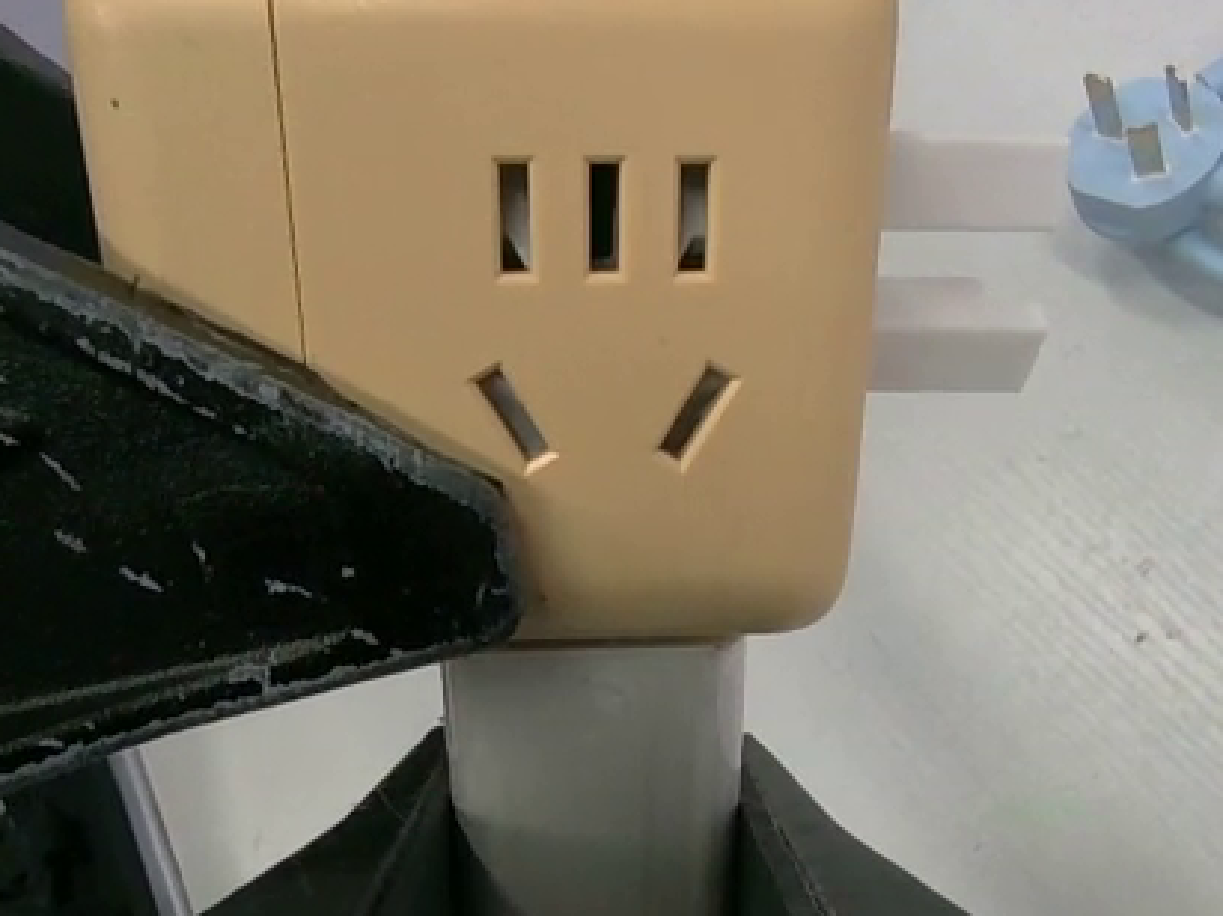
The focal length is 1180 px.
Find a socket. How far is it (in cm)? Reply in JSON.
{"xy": [522, 162], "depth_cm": 8.1}
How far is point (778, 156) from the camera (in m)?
0.083
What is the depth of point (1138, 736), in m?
0.270
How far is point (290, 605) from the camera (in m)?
0.084
